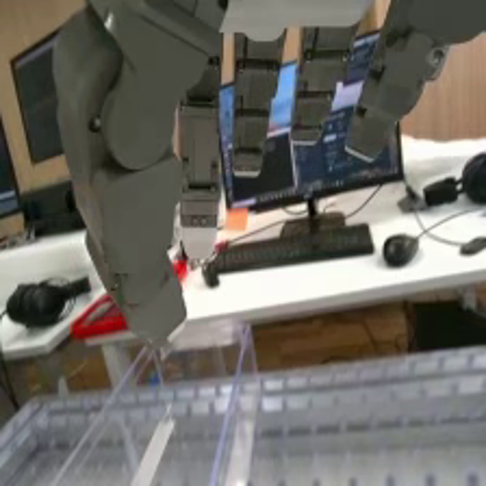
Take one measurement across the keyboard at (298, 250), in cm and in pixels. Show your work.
Real size ≈ 42.4 cm
Edges: (205, 269), (369, 236)
Size in the image = sqrt((369 - 205)^2 + (269 - 236)^2) = 167 px
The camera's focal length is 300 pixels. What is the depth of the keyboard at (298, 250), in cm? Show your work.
Depth = focal length * real size / size in the image = 300 * 42.4 / 167 = 76.2 cm
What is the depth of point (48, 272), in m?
0.965
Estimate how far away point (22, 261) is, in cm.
97.1
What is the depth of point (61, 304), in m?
0.805
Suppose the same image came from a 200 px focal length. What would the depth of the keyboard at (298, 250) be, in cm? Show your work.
Depth = focal length * real size / size in the image = 200 * 42.4 / 167 = 50.8 cm
